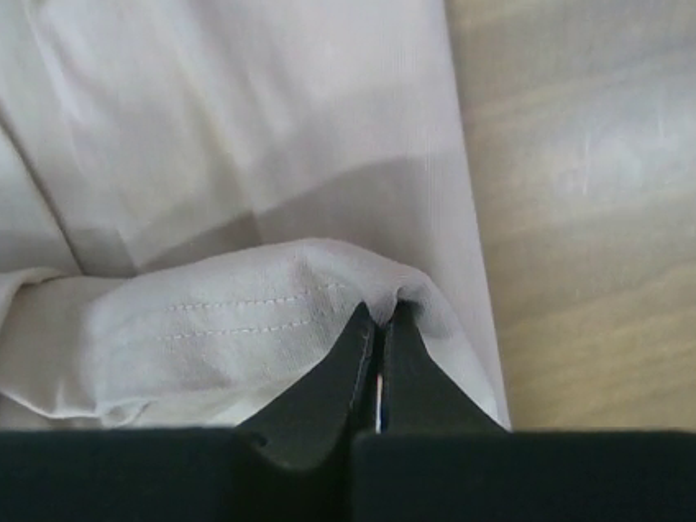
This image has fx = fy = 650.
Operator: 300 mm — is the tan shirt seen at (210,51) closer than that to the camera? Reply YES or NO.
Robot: YES
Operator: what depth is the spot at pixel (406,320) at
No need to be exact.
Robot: 134 mm
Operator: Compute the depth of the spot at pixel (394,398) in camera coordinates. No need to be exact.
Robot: 92 mm
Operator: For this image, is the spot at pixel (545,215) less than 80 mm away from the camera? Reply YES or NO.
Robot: NO
